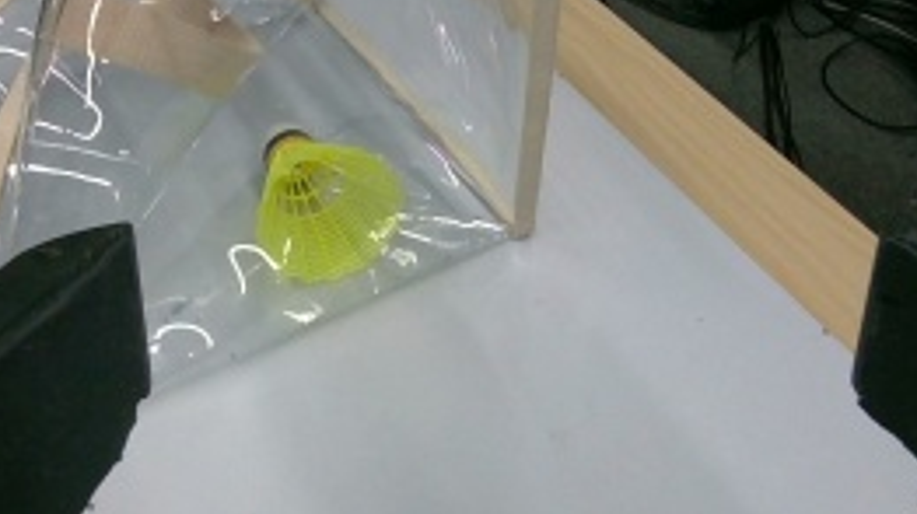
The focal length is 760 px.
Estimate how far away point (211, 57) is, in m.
0.31
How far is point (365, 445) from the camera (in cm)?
29.2
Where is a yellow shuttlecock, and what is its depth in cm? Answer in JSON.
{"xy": [330, 190], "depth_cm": 33.7}
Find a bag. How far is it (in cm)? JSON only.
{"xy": [243, 71], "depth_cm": 32.5}
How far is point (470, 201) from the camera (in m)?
0.38
